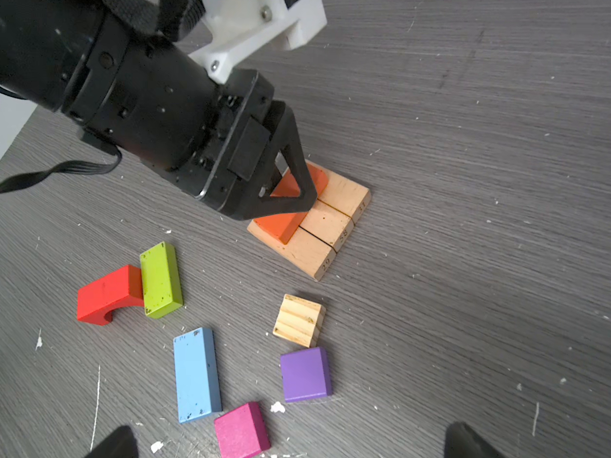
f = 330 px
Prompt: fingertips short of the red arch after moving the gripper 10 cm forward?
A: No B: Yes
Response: B

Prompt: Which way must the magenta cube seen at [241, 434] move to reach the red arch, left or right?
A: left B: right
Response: A

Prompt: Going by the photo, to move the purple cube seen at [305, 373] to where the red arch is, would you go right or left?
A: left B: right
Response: A

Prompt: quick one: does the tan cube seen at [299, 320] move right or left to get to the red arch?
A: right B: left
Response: B

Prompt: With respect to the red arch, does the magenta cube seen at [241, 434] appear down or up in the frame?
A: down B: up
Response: A

